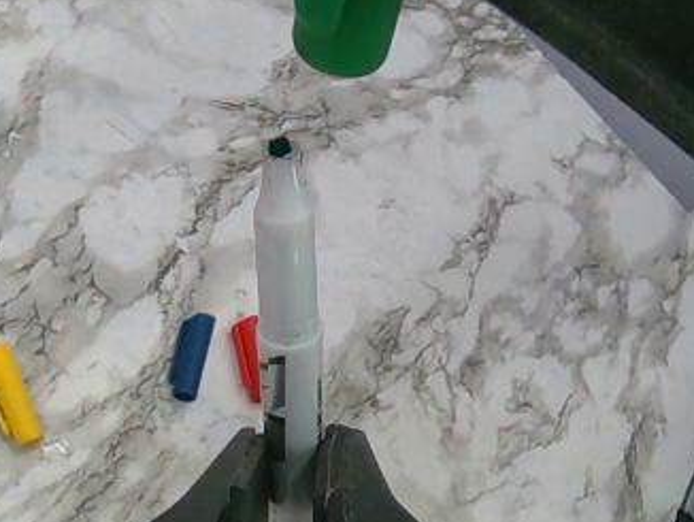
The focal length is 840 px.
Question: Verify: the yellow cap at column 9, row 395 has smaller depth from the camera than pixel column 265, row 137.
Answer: Yes.

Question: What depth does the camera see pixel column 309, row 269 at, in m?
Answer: 0.115 m.

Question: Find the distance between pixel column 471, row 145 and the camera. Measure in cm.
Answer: 56.3 cm from the camera.

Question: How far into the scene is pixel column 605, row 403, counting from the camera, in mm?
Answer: 508 mm from the camera.

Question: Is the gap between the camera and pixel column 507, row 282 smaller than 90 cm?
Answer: Yes.

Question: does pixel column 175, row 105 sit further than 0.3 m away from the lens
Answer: Yes.

